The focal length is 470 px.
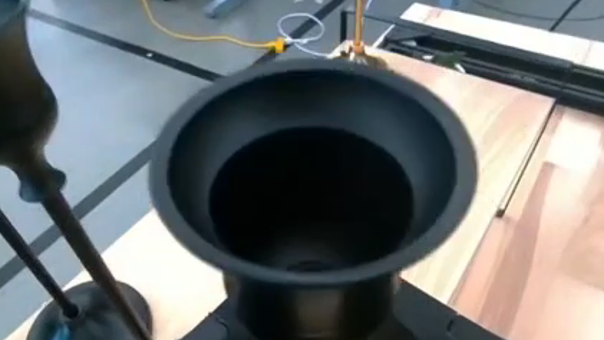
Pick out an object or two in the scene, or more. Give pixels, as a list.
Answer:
- matte black candle stick holder (310, 211)

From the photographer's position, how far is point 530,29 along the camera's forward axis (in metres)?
0.76

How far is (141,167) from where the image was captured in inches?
72.05

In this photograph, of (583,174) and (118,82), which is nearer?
(583,174)

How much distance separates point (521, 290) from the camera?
1.409 ft

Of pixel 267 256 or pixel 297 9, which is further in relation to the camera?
pixel 297 9

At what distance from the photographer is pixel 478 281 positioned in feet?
1.43

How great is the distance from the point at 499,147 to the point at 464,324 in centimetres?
30.9

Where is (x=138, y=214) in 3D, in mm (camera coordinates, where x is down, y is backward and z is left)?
(163, -1658, 598)

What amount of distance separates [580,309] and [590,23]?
2.60 metres

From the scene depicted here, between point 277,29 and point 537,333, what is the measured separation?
2.40 metres

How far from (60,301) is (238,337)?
20.6cm

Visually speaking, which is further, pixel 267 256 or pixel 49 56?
pixel 49 56

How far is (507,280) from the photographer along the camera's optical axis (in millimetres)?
437

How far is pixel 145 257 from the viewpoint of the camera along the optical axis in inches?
11.37

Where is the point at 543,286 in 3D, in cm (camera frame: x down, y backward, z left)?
(10.8, -43.1, -22.2)

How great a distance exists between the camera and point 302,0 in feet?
9.22

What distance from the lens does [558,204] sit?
50.3 centimetres
